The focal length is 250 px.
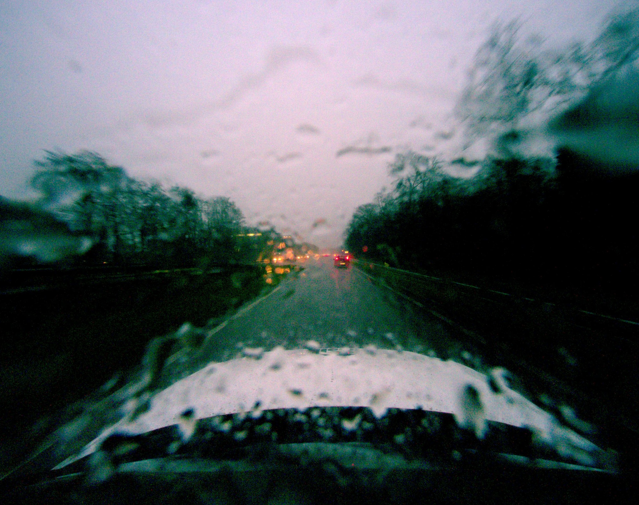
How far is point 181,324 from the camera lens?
5.91 metres

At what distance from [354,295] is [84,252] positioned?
55409mm

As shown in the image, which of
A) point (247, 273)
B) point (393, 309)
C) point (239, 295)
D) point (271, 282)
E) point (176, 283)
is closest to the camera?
point (393, 309)

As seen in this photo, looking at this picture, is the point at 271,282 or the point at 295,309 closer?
the point at 295,309

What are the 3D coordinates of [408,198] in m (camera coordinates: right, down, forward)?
(13.19, -7.82, 36.97)

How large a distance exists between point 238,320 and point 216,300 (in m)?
3.55

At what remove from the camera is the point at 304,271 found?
2358cm

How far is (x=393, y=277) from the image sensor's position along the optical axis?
1466cm

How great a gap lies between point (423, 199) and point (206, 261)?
2307 cm

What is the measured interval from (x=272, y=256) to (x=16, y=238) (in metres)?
46.9

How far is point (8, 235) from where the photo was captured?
128 ft

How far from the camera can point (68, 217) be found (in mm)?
42442

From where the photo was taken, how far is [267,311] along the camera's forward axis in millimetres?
7102

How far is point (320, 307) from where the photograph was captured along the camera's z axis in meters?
7.48

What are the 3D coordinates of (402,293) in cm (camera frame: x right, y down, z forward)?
(321, 156, 964)

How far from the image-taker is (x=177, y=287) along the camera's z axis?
462 inches

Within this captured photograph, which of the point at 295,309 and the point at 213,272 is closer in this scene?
the point at 295,309

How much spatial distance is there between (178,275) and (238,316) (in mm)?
8262

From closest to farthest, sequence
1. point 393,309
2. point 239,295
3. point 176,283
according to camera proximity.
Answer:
point 393,309, point 239,295, point 176,283

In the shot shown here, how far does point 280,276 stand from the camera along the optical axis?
1770cm

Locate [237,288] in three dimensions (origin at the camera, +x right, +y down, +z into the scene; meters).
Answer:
(-3.69, 1.61, 11.67)

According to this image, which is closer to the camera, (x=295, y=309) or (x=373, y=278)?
(x=295, y=309)

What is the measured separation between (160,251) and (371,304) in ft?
34.4
